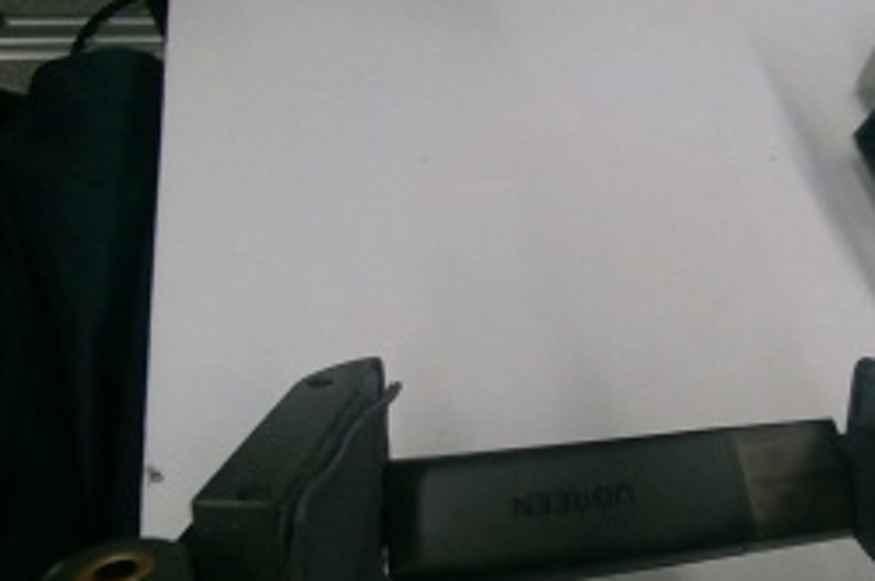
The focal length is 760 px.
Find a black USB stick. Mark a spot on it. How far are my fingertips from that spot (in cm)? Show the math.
Where the fingertips would meet: at (615, 404), depth ≈ 11.2 cm
Black USB stick: at (533, 516), depth ≈ 8.2 cm
Forward = object depth - fingertip depth = 8.2 - 11.2 = -3.0 cm
Right of the fingertips ≈ -1.1 cm
Down from the fingertips ≈ 1.0 cm
Distance = sqrt(forward^2 + right^2 + down^2) = sqrt((-3.0)^2 + (-1.1)^2 + 1.0^2) = 3.3 cm
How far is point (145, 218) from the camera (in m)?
0.218
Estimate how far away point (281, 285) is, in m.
0.147
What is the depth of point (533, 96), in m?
0.183
